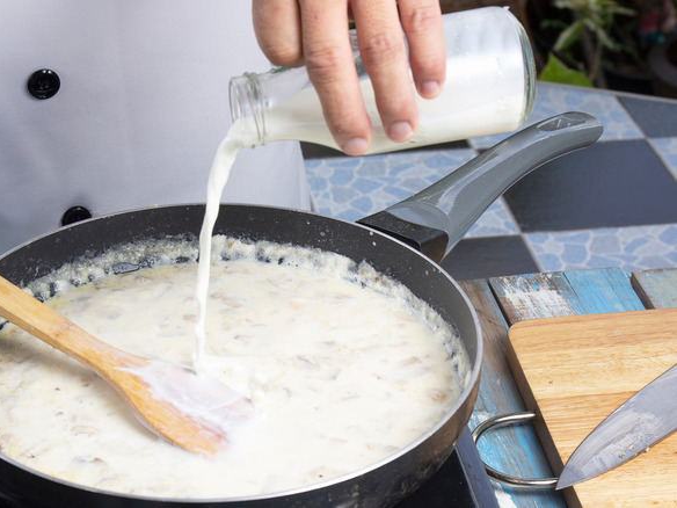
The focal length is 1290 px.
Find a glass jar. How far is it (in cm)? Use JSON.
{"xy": [442, 118], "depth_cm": 65.0}
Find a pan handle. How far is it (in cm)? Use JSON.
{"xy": [480, 183], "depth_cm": 79.2}
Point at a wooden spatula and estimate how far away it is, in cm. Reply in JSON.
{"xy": [124, 371], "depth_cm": 71.0}
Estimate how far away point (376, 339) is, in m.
0.776
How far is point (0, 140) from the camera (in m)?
0.858
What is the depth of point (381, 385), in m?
0.734
